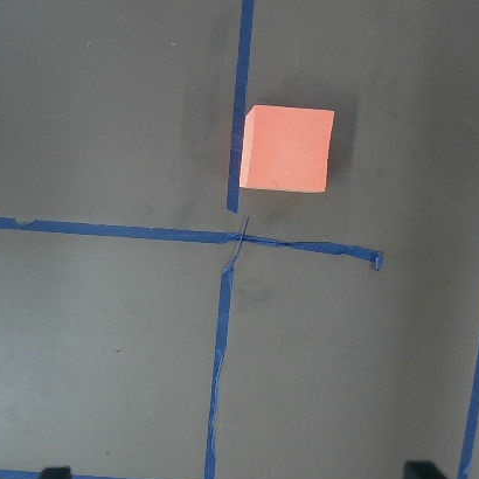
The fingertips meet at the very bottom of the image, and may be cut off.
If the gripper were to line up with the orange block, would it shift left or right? Right
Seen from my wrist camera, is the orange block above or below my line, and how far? Up by 13.9 cm
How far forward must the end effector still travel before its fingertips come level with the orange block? 26.5 cm
